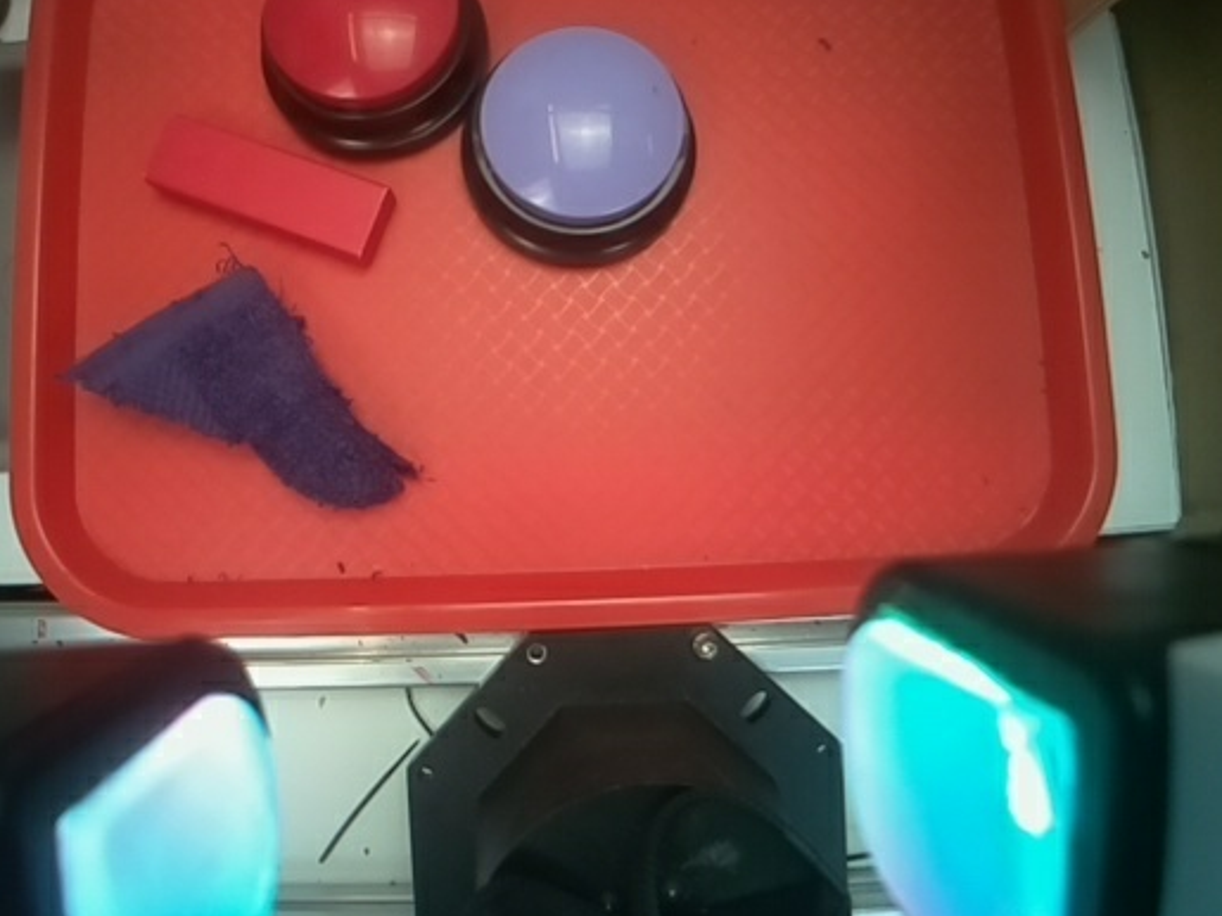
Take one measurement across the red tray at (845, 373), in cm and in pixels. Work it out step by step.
Real span ≈ 40.2 cm
Opposite edges: (18, 256), (1087, 222)
Span in the image = √((1087 - 18)² + (256 - 222)²) = 1070 px
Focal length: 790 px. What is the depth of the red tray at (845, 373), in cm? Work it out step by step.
Depth = focal length · real span / span in the image = 790 · 40.2 / 1070 = 29.7 cm
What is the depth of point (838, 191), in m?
0.299
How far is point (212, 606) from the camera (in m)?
0.278
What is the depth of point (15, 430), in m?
0.276
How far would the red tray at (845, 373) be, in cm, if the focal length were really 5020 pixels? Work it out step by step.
Depth = focal length · real span / span in the image = 5020 · 40.2 / 1070 = 188.6 cm
